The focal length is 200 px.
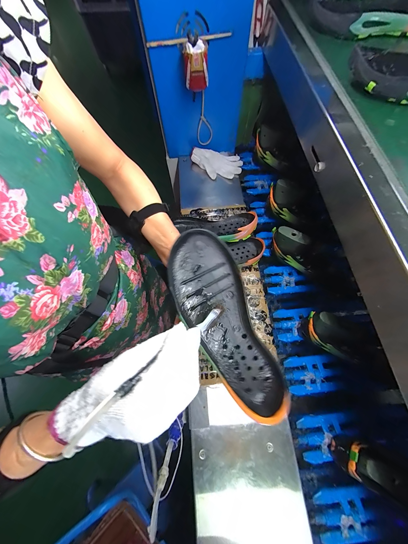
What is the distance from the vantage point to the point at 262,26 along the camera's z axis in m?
0.558

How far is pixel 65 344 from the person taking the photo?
0.313m

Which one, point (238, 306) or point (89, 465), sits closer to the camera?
point (238, 306)

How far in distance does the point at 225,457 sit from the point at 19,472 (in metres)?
0.412

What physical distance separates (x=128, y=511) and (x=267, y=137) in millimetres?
1329

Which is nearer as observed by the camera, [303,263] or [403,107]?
[403,107]

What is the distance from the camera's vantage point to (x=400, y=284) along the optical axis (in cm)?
51.2

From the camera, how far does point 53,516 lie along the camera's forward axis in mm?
793

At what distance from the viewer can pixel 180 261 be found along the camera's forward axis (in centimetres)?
28.9

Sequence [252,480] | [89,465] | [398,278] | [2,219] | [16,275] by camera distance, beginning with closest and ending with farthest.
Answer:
[2,219] < [16,275] < [252,480] < [398,278] < [89,465]

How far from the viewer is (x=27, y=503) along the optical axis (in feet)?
2.665

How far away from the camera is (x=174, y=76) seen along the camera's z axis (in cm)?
65.6

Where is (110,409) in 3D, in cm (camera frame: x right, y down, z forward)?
(-8.2, 12.0, 17.7)

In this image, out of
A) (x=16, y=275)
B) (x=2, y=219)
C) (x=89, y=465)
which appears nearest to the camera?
(x=2, y=219)

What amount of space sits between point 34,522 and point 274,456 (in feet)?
3.297

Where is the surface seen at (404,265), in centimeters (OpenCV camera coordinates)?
(22.7, -0.8, 22.9)

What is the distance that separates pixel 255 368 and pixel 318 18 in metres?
0.743

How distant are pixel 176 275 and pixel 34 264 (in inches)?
6.19

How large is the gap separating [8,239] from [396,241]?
0.393 m

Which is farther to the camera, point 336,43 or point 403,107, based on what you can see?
point 336,43

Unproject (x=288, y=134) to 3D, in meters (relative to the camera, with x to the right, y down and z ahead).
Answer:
(0.292, -0.475, 0.698)

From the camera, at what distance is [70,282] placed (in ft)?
0.751

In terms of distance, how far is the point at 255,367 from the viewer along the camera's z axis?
1.017 ft
